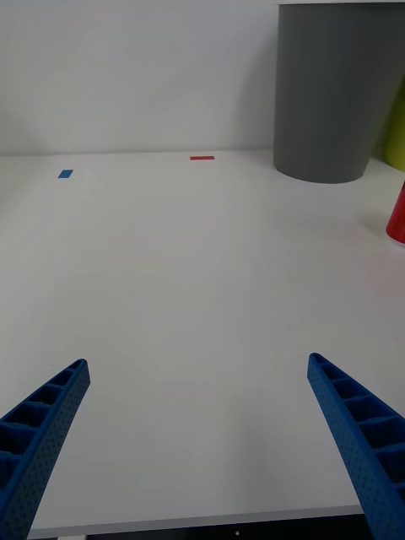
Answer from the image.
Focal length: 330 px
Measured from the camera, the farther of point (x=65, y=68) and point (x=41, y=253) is point (x=65, y=68).
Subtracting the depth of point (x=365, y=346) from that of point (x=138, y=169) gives 31 centimetres.
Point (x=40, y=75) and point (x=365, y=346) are 64 centimetres apart.
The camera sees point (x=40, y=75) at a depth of 56 centimetres.
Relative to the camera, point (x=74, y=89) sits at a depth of 58 centimetres.
